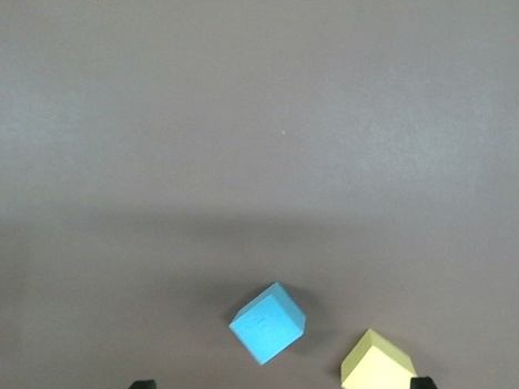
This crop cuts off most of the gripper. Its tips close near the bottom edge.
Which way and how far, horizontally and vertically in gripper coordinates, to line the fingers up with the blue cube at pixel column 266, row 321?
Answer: Aligning the claw with the blue cube at pixel column 266, row 321 in the end effector's frame takes 4 cm left and 8 cm down.
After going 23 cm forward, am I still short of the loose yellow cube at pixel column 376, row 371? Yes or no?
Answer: yes
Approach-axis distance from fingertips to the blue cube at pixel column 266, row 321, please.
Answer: The blue cube at pixel column 266, row 321: 31 cm.
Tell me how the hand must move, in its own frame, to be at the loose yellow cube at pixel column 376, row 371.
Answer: The gripper should go 8 cm right, 14 cm down and 30 cm forward.
